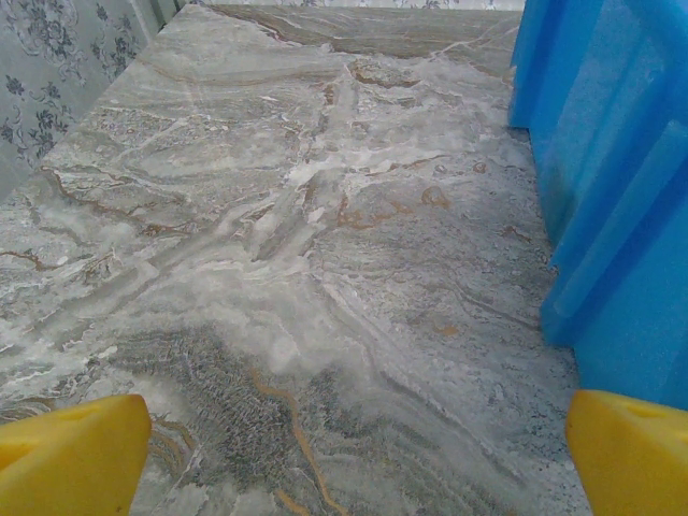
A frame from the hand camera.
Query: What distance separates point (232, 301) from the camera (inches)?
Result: 7.3 in.
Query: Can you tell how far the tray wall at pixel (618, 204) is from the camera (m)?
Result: 0.117 m.
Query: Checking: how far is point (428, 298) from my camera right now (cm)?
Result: 18.0 cm.
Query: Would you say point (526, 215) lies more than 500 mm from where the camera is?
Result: No.
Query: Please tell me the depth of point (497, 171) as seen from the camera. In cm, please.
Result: 22.5 cm.
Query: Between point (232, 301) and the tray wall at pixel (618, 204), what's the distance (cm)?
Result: 14.7 cm.
